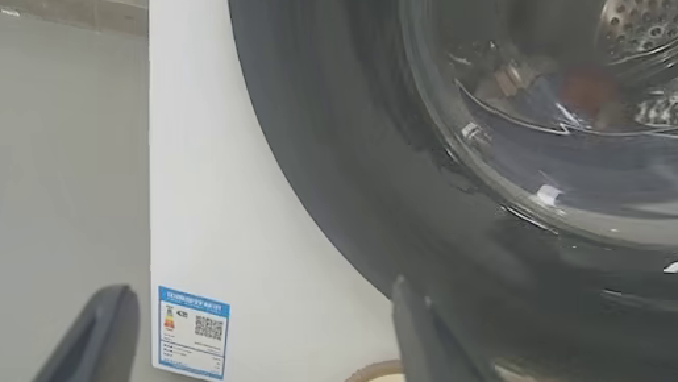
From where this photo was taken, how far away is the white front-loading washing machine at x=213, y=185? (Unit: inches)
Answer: I'd say 18.2 inches.
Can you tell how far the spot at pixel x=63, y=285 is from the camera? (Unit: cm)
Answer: Roughly 67.1 centimeters from the viewpoint.
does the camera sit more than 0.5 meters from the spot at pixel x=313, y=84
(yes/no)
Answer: no
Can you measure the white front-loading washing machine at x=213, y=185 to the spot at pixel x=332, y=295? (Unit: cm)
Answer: Around 12.9 centimeters.
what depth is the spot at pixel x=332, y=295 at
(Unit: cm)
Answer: It's 50.7 centimeters away.
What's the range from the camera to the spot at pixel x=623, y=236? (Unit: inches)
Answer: Roughly 16.8 inches.
